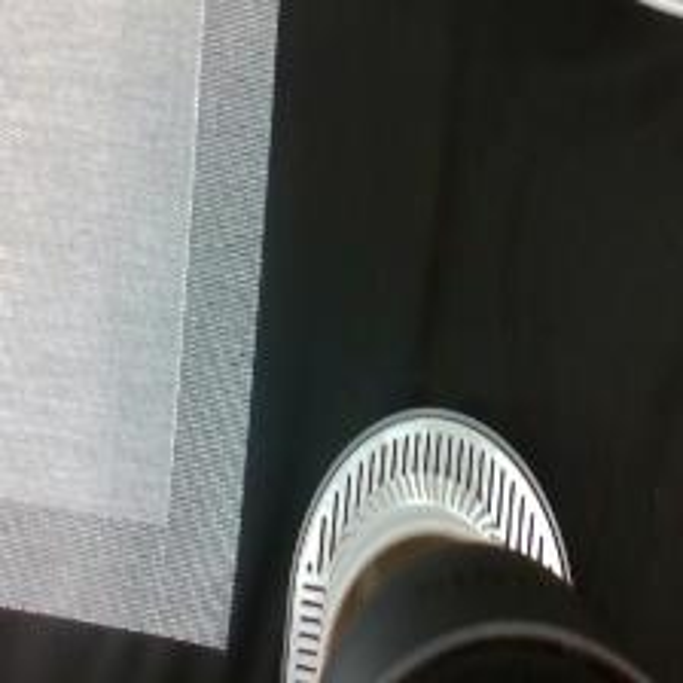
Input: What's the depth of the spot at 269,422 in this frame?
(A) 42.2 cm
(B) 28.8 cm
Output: (A) 42.2 cm
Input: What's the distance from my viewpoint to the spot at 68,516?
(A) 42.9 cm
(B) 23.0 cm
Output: (A) 42.9 cm
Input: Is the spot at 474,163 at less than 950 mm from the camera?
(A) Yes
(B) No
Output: (A) Yes
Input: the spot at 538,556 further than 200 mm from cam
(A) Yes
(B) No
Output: (A) Yes
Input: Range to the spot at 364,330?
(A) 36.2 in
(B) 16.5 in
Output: (B) 16.5 in
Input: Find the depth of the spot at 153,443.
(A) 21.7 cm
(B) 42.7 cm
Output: (B) 42.7 cm
